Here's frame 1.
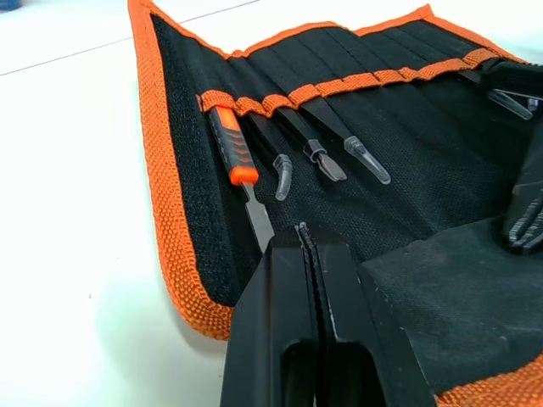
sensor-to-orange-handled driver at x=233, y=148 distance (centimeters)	12.8
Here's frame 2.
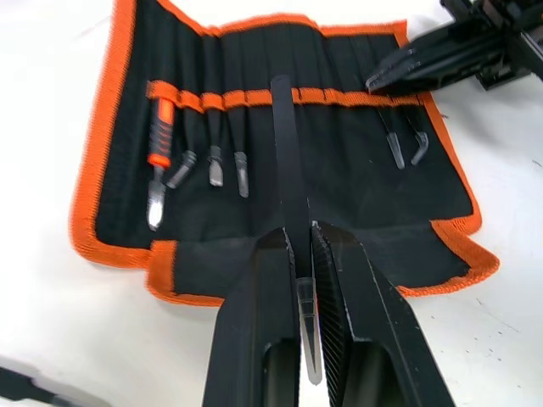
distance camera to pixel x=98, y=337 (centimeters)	15.5
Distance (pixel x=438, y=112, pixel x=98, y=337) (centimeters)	23.7
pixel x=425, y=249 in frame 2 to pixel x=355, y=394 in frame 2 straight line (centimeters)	12.9
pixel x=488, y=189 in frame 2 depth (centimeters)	19.5
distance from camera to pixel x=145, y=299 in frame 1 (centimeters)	10.1
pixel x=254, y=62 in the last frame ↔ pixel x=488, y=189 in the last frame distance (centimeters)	17.0
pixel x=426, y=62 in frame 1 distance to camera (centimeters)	18.4
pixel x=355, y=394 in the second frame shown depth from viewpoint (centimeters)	6.2
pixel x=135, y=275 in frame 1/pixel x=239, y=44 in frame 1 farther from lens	pixel x=239, y=44 in frame 1
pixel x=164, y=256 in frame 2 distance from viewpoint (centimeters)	16.7
